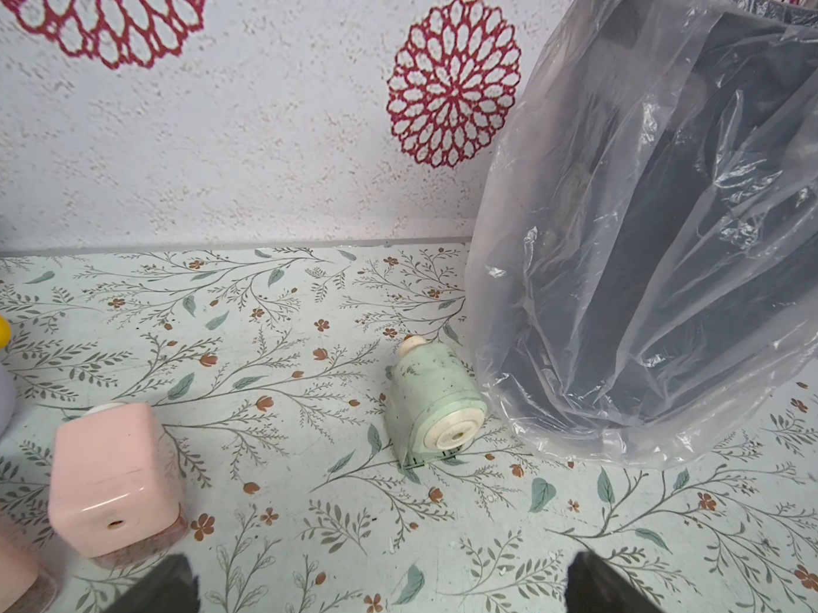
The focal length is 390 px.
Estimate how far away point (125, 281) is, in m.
0.427
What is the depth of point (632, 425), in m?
0.296
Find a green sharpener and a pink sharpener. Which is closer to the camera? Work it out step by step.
Green sharpener: pixel (436, 403), depth ≈ 26.7 cm
Pink sharpener: pixel (118, 513), depth ≈ 21.6 cm
Depths: 21.6 < 26.7
Answer: pink sharpener
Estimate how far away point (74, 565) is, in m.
0.256
